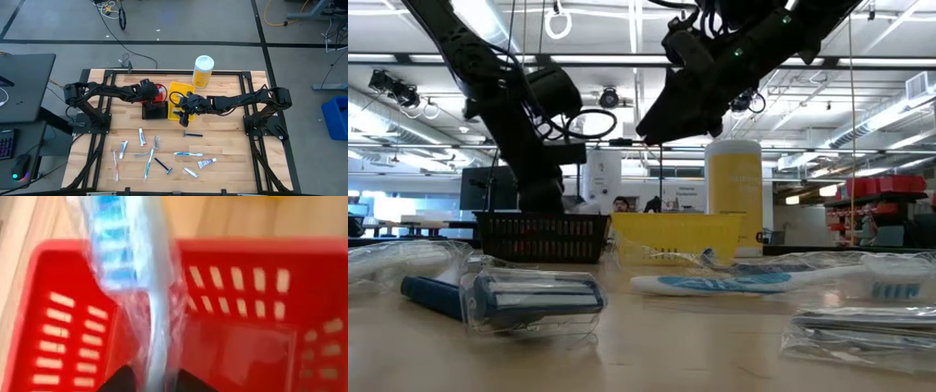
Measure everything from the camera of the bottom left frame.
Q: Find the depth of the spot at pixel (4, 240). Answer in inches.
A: 8.1 inches.
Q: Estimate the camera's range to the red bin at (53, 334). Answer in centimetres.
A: 12.8 centimetres.
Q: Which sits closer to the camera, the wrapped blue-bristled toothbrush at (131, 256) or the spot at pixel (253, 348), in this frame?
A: The wrapped blue-bristled toothbrush at (131, 256).
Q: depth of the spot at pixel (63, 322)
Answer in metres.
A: 0.133 metres.
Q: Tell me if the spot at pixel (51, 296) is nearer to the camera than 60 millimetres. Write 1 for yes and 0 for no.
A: 0
